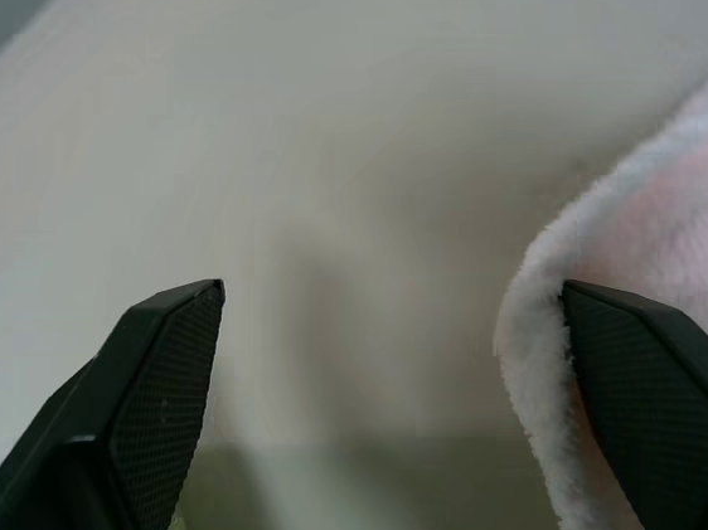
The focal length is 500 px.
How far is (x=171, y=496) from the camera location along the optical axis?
0.07 meters

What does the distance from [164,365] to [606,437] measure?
6.9 cm

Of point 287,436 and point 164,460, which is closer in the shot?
point 164,460

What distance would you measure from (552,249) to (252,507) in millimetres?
105

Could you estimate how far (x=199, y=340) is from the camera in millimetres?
89

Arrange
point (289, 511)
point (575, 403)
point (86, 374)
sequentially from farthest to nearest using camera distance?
point (289, 511) > point (575, 403) > point (86, 374)

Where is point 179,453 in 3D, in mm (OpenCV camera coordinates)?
(-27, 29, 76)

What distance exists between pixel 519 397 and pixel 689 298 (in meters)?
0.04

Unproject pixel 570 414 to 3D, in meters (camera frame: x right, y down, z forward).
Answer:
(0.037, 0.026, 0.088)

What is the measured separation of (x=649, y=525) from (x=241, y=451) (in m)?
0.11

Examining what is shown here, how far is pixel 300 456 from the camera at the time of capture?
139 millimetres

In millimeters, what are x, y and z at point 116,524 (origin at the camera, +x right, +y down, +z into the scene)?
(-30, 32, 61)

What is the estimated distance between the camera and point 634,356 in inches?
2.96

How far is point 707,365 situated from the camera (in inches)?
2.58

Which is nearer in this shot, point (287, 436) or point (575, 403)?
point (575, 403)

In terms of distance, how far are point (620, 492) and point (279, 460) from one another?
3.50 inches

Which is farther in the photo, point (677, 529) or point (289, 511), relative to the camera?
point (289, 511)

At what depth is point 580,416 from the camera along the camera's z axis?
0.09 metres

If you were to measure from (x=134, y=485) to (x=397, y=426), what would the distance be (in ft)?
0.26

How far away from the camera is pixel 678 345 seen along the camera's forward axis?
0.225ft

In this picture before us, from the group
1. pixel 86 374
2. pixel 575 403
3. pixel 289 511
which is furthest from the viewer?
pixel 289 511

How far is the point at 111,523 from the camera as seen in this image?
0.198ft

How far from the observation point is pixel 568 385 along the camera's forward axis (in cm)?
8.9
